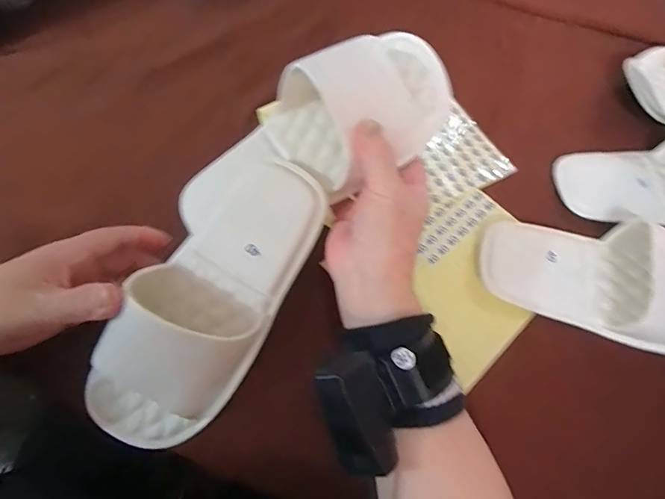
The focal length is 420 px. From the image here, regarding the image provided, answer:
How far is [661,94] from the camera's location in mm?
430

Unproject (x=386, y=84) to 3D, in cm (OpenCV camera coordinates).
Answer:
(4.1, -12.6, 31.8)

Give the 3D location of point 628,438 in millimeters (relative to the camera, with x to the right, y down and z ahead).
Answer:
(226, 144, 318)

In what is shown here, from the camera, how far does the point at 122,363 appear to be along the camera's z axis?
29.3 cm

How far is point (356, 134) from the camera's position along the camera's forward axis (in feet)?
0.934

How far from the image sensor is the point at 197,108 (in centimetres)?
45.1

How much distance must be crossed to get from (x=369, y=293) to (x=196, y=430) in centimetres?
16.7

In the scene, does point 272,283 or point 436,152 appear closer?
point 272,283

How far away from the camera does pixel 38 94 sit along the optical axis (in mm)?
441

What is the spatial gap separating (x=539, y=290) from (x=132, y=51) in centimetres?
49.6

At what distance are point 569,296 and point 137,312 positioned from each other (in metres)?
0.337

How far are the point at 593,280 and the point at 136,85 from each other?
49.3 cm

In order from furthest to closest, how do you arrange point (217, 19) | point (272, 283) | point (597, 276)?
point (217, 19)
point (597, 276)
point (272, 283)

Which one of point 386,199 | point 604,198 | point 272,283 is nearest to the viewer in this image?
point 386,199

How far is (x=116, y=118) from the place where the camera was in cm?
44.0

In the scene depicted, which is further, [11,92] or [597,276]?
[11,92]

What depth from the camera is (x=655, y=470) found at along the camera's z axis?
311mm

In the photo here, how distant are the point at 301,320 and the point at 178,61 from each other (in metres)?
0.338

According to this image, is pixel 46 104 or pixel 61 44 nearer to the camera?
pixel 46 104

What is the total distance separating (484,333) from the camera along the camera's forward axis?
0.342 meters

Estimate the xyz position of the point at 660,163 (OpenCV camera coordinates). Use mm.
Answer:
(334, -87, 424)

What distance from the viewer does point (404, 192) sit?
275 millimetres

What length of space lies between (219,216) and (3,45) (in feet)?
1.262
